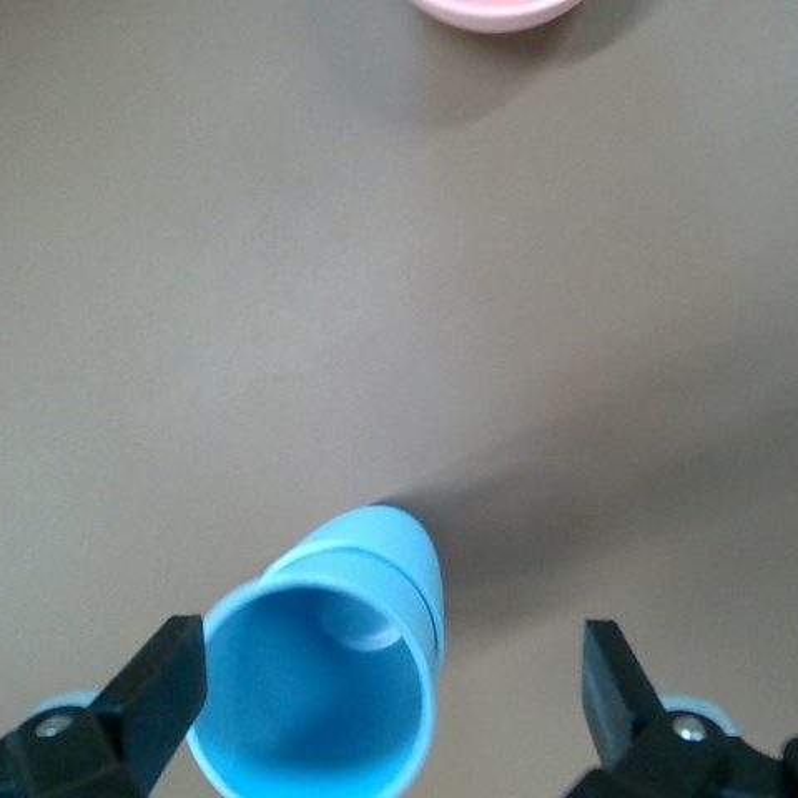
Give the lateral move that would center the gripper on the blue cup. Left by 4.2cm
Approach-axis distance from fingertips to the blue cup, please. 12.6cm
